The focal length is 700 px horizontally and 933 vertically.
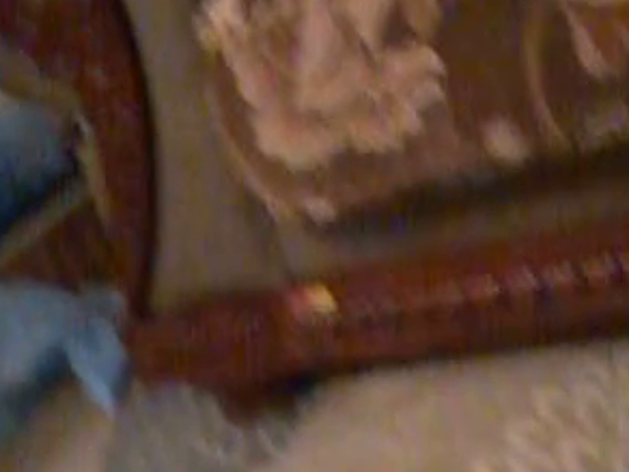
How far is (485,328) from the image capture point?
74.3 centimetres

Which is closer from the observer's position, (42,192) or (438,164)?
(438,164)

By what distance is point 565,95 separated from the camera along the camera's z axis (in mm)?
528

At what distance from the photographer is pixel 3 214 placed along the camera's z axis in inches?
54.44

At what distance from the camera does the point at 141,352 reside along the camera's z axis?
37.98 inches

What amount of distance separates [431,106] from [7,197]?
40.99 inches

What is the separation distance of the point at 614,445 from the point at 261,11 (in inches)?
18.28

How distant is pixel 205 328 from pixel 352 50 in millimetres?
404

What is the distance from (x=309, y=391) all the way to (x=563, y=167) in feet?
1.521

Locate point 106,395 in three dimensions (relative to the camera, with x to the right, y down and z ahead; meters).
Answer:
(-0.330, 0.196, 1.178)

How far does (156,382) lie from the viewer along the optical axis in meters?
0.970

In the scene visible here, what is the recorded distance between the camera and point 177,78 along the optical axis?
30.17 inches

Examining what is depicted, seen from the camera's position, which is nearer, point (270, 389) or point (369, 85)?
point (369, 85)

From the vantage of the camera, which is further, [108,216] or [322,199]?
[108,216]

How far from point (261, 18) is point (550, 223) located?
1.014 feet

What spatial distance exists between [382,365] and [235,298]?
209 mm

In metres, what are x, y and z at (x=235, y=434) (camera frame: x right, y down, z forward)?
(-0.106, 0.207, 0.983)

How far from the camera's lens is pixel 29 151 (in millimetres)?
1405

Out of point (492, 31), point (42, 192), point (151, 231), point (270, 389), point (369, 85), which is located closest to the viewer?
point (492, 31)

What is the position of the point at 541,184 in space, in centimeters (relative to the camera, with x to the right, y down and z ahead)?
(22.0, -3.8, 66.1)

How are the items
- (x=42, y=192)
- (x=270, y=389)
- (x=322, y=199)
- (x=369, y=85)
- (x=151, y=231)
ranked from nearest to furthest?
(x=369, y=85)
(x=322, y=199)
(x=151, y=231)
(x=270, y=389)
(x=42, y=192)

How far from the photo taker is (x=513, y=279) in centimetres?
70.8

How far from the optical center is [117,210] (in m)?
0.867
